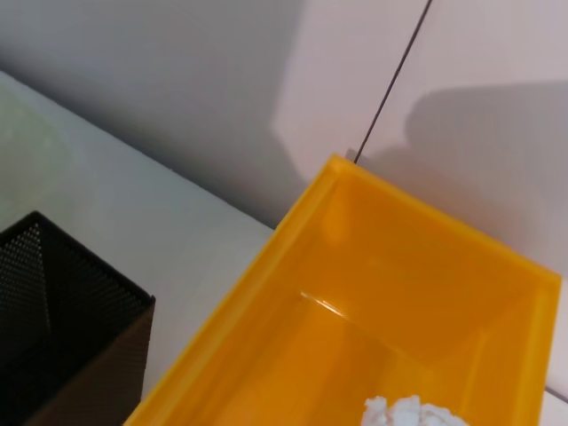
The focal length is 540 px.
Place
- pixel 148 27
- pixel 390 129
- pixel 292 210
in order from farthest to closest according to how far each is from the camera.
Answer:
pixel 148 27
pixel 390 129
pixel 292 210

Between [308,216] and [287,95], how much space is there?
0.12m

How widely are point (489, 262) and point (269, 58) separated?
0.18m

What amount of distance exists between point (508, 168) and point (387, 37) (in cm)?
10.2

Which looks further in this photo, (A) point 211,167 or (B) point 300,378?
(A) point 211,167

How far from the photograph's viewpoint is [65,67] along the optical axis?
44.1cm

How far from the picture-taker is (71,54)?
0.43 meters

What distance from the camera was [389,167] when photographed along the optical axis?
348 millimetres

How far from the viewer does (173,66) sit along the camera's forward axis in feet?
1.28

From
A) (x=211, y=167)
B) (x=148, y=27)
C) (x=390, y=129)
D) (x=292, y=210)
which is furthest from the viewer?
(x=211, y=167)

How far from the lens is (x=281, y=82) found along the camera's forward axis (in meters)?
0.36

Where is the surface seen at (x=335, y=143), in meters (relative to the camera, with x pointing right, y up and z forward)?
(0.030, 0.048, 0.362)

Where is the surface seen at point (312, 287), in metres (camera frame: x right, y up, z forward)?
(0.016, -0.053, 0.382)

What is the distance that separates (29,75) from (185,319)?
27.2 cm

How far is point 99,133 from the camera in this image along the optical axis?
440 millimetres

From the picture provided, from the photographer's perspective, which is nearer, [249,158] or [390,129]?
[390,129]

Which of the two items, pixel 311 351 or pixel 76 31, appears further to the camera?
pixel 76 31

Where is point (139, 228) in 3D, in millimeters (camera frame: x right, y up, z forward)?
(-108, -10, 389)

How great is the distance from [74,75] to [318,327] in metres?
0.28

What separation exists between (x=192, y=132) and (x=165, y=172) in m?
0.04

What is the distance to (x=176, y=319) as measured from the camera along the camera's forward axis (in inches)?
13.73

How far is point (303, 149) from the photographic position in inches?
14.89

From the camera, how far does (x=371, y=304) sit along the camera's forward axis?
14.43 inches
